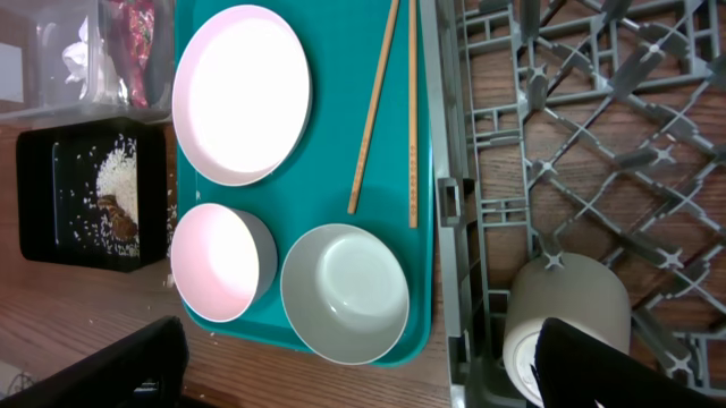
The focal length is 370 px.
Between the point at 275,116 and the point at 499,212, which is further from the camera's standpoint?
the point at 275,116

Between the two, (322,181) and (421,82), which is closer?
(421,82)

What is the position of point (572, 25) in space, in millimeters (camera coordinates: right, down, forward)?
(150, -125, 258)

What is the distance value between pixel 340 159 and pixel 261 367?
0.250 m

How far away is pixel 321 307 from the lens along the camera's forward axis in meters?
0.353

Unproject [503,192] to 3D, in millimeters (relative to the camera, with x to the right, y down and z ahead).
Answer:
(115, -8, 294)

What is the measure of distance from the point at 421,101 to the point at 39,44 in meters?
0.617

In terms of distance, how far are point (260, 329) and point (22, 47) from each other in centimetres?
56.4

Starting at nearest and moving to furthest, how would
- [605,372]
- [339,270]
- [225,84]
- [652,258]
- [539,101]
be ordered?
[605,372], [652,258], [539,101], [339,270], [225,84]

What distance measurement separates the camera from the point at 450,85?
0.769 feet

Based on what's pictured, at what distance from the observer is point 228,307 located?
1.261ft

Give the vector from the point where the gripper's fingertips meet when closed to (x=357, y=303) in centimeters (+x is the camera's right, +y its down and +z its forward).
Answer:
(-0.2, 6.1, 25.5)

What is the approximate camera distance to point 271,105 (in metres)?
0.382

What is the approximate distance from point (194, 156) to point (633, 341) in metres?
0.437

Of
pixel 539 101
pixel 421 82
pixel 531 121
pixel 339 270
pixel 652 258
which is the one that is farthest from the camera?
pixel 339 270

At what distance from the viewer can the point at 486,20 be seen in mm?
283

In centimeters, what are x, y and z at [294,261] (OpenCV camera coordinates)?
(-5.9, 5.3, 33.1)

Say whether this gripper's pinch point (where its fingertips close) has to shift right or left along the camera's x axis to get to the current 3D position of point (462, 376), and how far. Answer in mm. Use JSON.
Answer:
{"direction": "right", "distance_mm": 62}

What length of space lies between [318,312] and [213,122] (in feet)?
0.788

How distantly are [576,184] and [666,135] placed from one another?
0.202 feet

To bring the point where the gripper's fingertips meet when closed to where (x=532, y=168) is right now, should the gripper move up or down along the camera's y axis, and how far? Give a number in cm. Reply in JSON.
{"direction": "up", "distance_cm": 6.1}

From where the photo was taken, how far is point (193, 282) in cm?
39.7

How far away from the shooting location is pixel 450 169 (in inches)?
8.60

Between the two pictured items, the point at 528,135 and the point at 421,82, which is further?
the point at 421,82

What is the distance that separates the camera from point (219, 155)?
1.351ft

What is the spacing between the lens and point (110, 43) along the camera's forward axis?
1.199 ft

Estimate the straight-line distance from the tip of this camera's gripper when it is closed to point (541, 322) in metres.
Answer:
0.137
